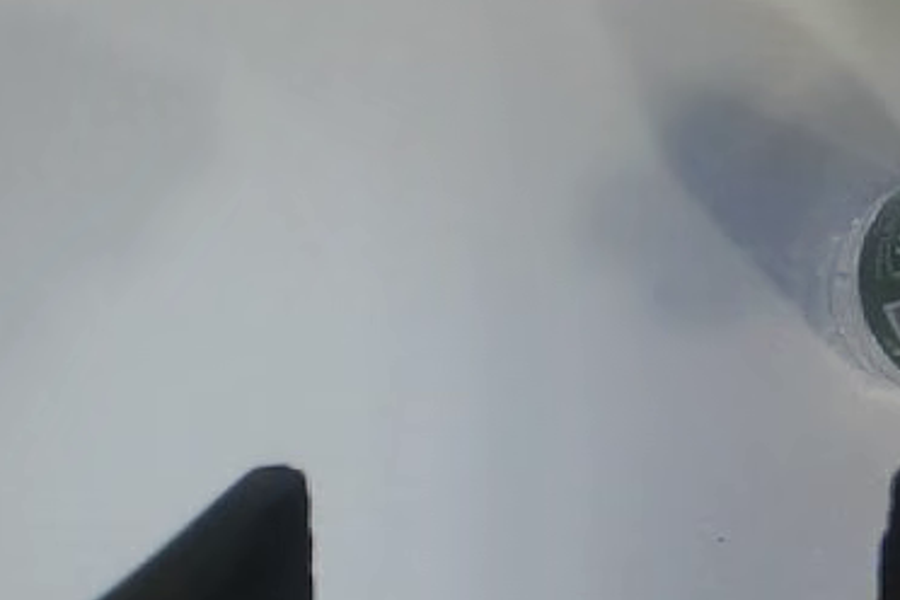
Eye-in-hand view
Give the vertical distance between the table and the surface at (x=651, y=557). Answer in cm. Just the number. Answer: 0.0
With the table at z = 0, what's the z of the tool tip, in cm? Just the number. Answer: 20.0
